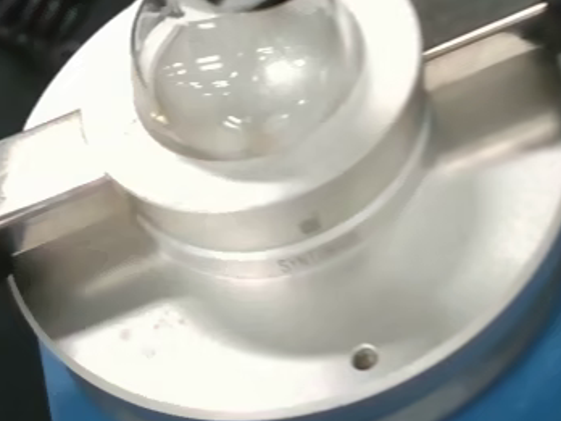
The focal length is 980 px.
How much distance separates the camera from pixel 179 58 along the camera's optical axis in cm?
21.1

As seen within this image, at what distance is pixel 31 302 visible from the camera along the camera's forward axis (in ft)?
0.761

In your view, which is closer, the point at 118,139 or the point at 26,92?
the point at 118,139

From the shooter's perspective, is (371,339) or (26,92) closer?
(371,339)

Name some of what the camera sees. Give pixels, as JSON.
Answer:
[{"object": "small clear round flask", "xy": [241, 66]}]

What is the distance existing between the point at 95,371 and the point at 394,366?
6.6 cm

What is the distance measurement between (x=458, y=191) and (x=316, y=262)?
0.036 m

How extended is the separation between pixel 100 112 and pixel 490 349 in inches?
3.98

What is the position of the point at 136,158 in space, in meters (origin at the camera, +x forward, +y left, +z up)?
(0.215, 0.031, 0.011)

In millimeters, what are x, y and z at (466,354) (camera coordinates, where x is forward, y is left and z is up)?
(206, -39, -31)

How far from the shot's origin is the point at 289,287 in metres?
0.217

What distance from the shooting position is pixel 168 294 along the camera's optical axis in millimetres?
225

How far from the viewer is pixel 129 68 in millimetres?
227

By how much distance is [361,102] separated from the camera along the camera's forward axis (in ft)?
0.671

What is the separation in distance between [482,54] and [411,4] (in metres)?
0.020

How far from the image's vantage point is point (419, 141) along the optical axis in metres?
0.216

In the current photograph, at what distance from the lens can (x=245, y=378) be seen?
0.686 feet
